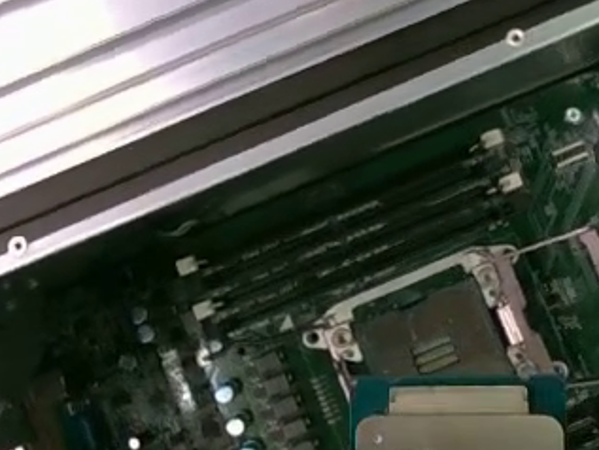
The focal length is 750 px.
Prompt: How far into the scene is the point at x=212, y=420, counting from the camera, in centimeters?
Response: 34.7 cm

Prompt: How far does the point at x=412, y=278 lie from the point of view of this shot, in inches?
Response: 13.1 in

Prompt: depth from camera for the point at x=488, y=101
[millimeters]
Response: 316 mm

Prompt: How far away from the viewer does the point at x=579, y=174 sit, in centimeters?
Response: 32.2 cm

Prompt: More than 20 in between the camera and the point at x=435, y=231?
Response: no

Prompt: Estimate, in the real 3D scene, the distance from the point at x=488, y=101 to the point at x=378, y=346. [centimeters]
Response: 11.8 cm

